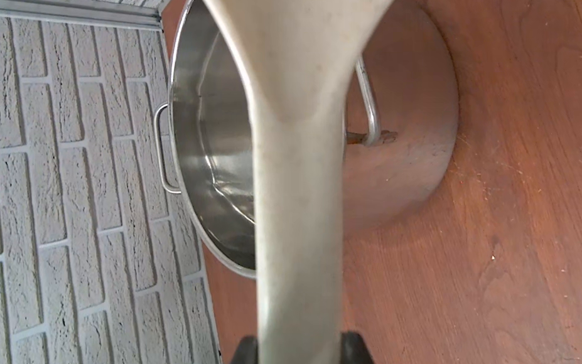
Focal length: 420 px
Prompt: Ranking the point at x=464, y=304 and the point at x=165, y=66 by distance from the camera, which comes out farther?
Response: point at x=165, y=66

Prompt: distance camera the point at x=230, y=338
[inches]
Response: 29.2

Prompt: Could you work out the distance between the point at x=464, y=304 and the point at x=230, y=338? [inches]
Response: 17.4

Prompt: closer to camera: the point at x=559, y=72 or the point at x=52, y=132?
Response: point at x=559, y=72

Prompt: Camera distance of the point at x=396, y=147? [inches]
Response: 12.5

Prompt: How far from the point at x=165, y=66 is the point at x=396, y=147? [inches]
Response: 28.4

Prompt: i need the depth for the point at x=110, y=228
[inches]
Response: 31.2

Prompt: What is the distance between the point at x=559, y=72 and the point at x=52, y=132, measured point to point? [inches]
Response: 30.4

